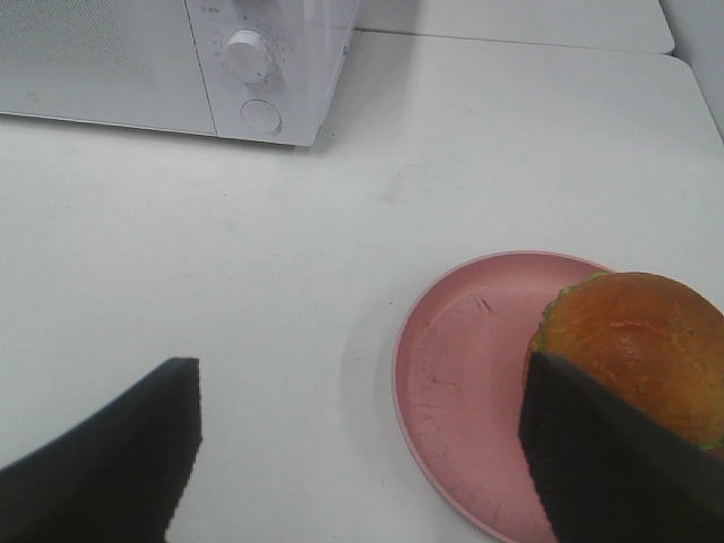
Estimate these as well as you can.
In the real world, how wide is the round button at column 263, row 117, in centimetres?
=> approx. 3.5 cm
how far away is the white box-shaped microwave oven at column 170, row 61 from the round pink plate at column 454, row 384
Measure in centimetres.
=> approx. 34.6 cm
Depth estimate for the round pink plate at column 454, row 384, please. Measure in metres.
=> approx. 0.380 m
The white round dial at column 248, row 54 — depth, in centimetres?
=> approx. 43.9 cm
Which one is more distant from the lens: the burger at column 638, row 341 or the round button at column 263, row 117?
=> the round button
